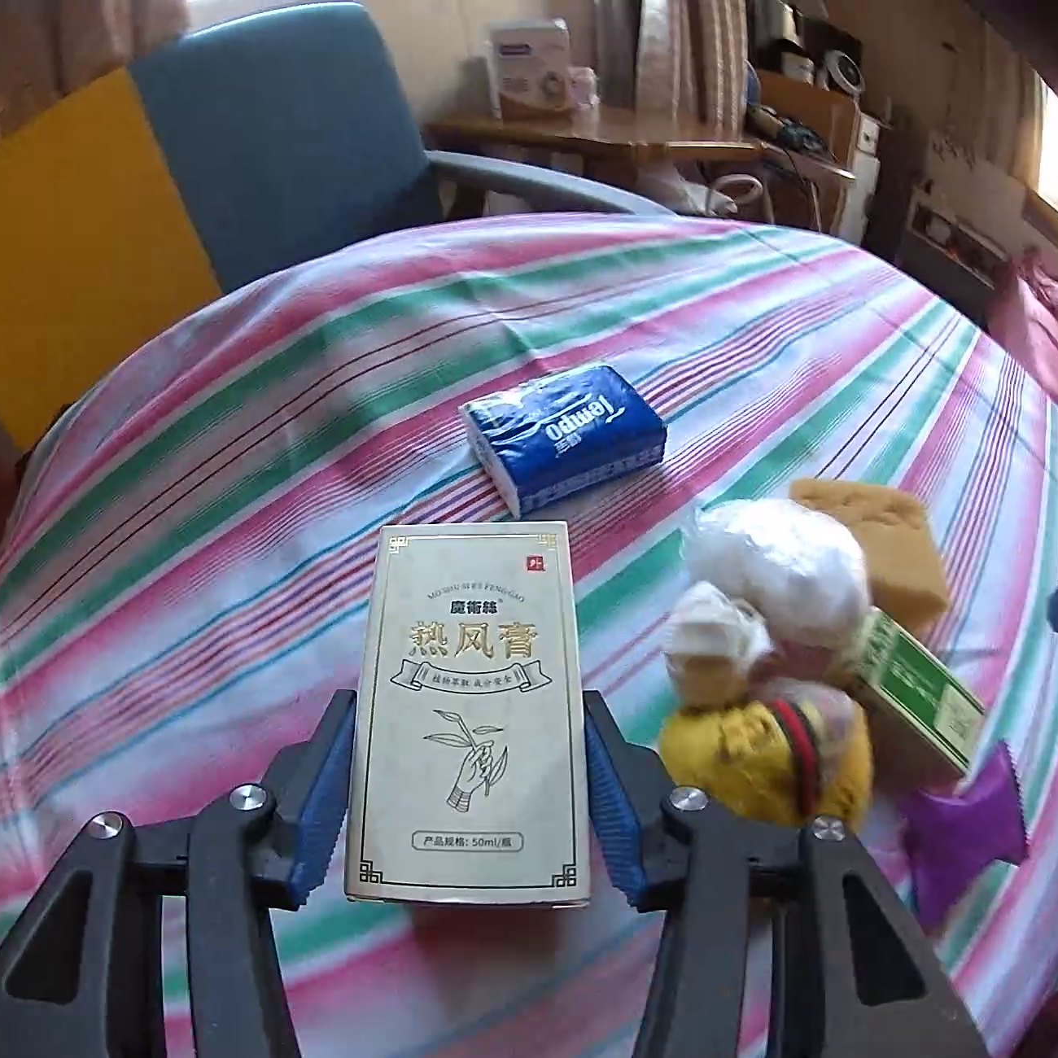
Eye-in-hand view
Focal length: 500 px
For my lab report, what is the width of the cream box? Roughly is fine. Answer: 2 in
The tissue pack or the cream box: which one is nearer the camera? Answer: the cream box
